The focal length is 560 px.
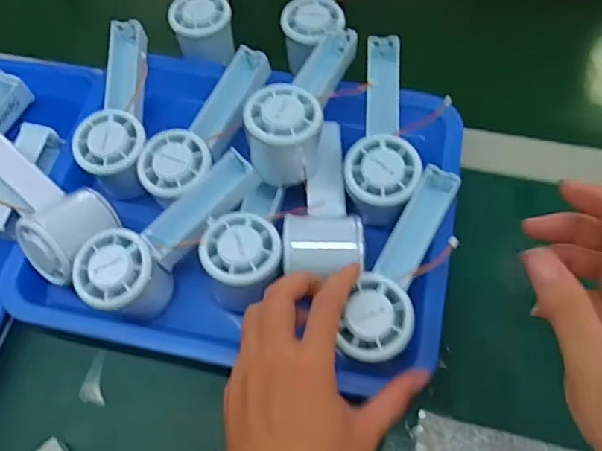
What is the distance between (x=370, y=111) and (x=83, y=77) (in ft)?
0.927

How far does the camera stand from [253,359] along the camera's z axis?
1.108 feet

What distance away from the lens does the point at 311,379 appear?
12.66 inches

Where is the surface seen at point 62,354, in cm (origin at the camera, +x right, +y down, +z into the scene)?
(-18.2, 9.9, 42.6)

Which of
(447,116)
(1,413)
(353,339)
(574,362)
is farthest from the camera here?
(447,116)

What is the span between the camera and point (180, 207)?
0.418 m

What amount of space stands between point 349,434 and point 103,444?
18.9 centimetres

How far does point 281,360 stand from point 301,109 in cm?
18.3

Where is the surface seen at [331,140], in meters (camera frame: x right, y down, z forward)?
(0.026, -0.073, 0.474)

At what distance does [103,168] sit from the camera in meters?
0.435

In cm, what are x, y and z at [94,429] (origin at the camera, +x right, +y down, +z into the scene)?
(-14.9, 14.7, 40.2)

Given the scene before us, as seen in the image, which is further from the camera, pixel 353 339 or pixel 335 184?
pixel 335 184

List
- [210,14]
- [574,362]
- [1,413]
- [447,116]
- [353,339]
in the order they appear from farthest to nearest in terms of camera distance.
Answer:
[210,14] > [447,116] > [1,413] > [353,339] > [574,362]

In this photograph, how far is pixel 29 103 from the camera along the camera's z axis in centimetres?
52.9

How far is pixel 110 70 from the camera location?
1.607 ft

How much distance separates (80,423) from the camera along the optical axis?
1.327ft

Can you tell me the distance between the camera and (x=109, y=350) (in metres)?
0.429

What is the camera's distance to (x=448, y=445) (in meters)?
0.384

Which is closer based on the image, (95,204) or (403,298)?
(403,298)

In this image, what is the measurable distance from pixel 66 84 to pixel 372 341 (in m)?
0.386

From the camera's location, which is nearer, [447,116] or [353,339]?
[353,339]

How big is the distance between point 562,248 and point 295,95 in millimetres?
214

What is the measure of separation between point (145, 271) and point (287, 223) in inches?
4.15
